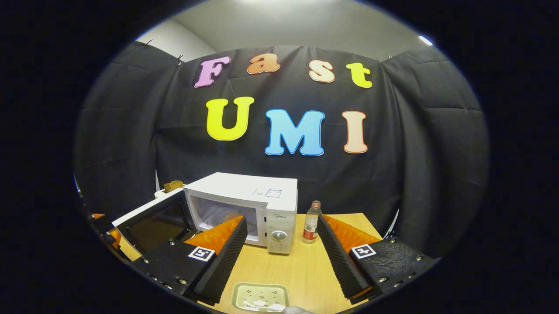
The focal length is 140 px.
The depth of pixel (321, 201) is 75.8 cm.
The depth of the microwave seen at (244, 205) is 36.9 cm.
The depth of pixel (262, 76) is 74.7 cm.
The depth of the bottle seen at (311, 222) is 42.2 cm.
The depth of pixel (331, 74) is 72.1 cm.
